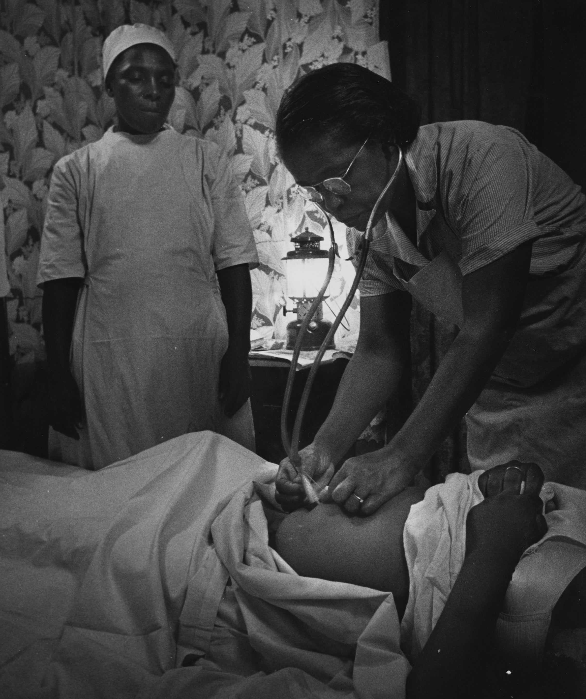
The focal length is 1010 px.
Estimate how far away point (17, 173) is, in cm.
309.8
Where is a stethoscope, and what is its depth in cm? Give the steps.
Pixel: (326, 342)
Edge pixels: (309, 502), (398, 149)
Apparent span = √((398 - 309)² + (502 - 149)²) = 364 px
Physical span ≈ 58.8 cm
Depth = focal length × physical span / apparent span = 1010 × 58.8 / 364 = 163.2 cm
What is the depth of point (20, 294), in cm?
316.1
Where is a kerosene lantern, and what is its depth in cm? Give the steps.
Pixel: (306, 288)
Edge pixels: (306, 228), (308, 348)
Apparent span = √((308 - 306)² + (348 - 228)²) = 120 px
Physical span ≈ 37.3 cm
Depth = focal length × physical span / apparent span = 1010 × 37.3 / 120 = 313.9 cm
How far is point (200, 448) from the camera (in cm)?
209.0
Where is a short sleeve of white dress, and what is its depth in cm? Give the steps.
Pixel: (61, 227)
Edge pixels: (59, 277), (67, 156)
Apparent span = √((67 - 59)² + (277 - 156)²) = 121 px
Physical span ≈ 29.5 cm
Depth = focal length × physical span / apparent span = 1010 × 29.5 / 121 = 246.2 cm
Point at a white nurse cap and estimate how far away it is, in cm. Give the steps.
Pixel: (131, 40)
Edge pixels: (102, 49), (165, 36)
Apparent span = √((165 - 102)² + (49 - 36)²) = 64 px
Physical span ≈ 15.7 cm
Depth = focal length × physical span / apparent span = 1010 × 15.7 / 64 = 247.8 cm
